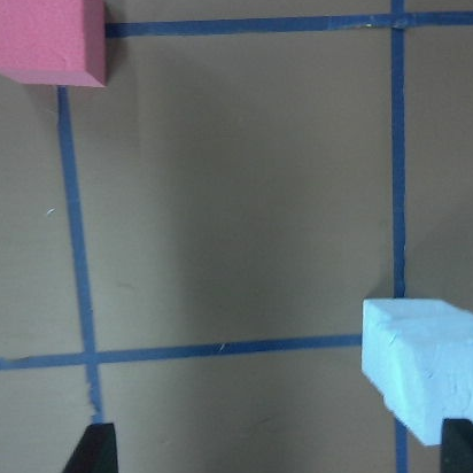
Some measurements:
lateral move to align with the block at pixel x=439, y=362: right: 104 millimeters
depth at the block at pixel x=439, y=362: 306 millimeters
